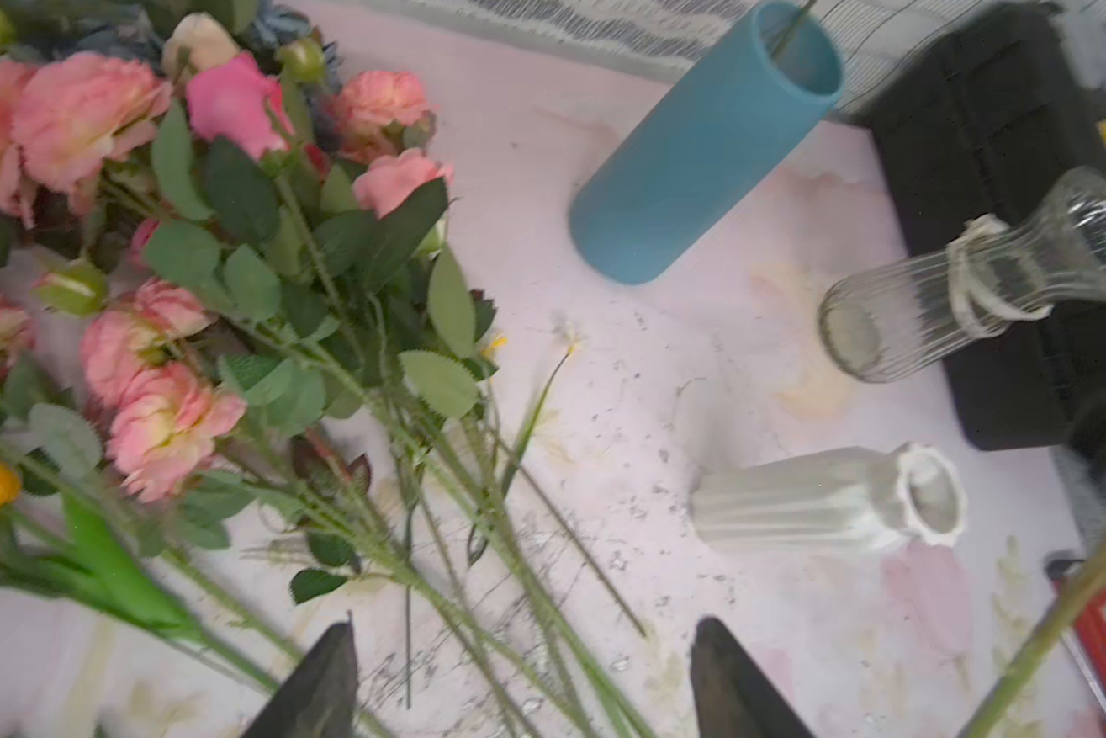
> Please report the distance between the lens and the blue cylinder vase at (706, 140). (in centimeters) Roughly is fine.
I'd say 35 cm.
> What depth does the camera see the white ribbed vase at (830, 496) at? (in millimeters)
Estimated at 332 mm.
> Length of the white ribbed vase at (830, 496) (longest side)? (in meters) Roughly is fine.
around 0.18 m
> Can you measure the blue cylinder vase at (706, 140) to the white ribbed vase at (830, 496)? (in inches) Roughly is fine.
That's roughly 8 in.
